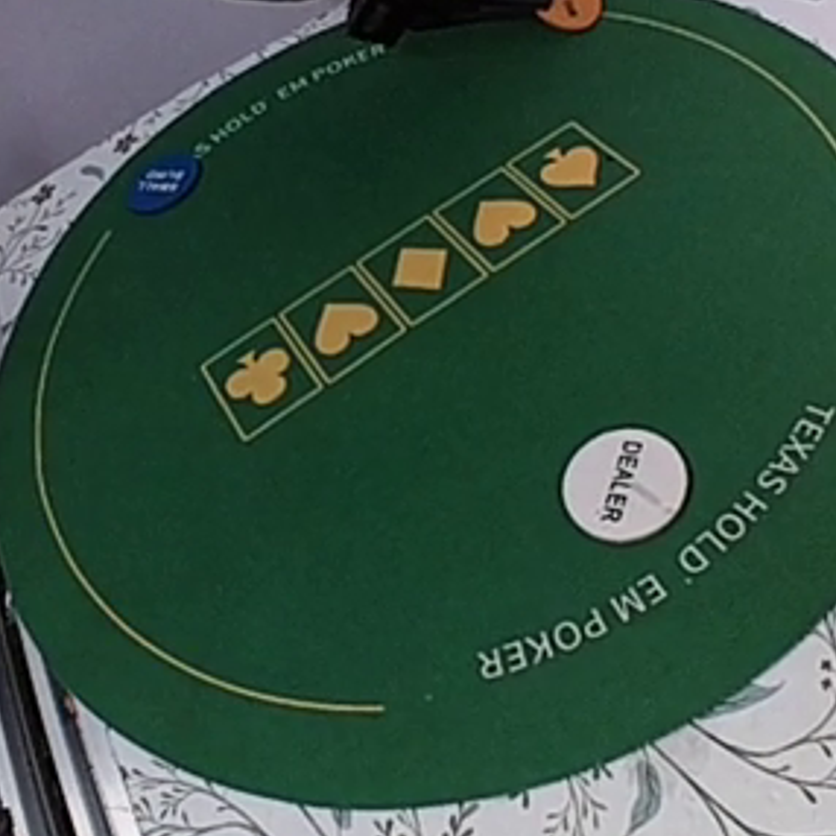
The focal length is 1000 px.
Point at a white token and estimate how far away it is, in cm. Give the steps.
Location: (624, 480)
Edges: (562, 485), (688, 485)
Span in the image = 688 - 562 = 126 px
Real span: about 4.8 cm
Distance = focal length * real span / span in the image = 1000 * 4.8 / 126 = 38.1 cm
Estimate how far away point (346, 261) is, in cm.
48.6
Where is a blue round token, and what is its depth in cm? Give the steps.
Location: (171, 176)
Edges: (128, 203), (199, 167)
Span in the image = sqrt((199 - 128)^2 + (203 - 167)^2) = 80 px
Real span: about 4.8 cm
Distance = focal length * real span / span in the image = 1000 * 4.8 / 80 = 60.0 cm
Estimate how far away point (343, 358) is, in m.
0.449
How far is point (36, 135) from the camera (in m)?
0.675
